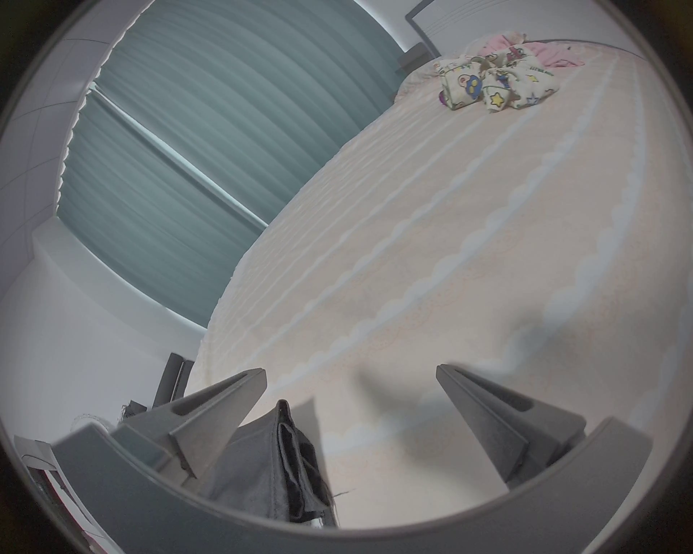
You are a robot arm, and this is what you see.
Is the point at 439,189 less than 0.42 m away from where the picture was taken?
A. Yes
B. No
A
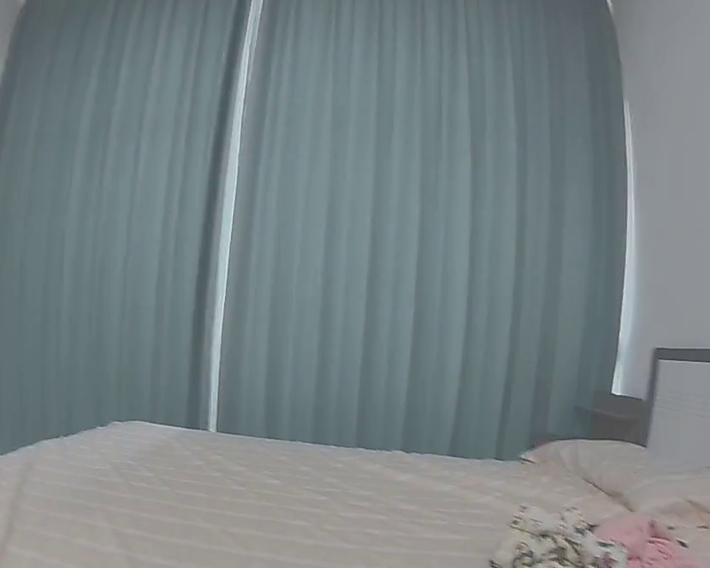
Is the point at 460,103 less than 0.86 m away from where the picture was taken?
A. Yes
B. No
B
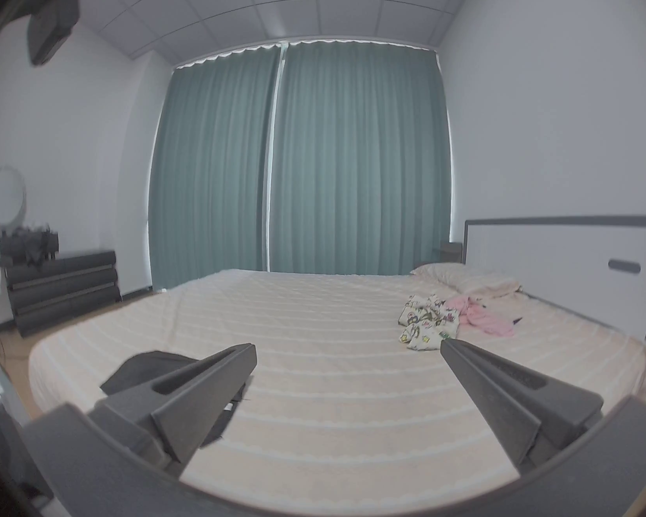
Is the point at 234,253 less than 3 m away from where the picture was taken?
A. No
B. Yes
B
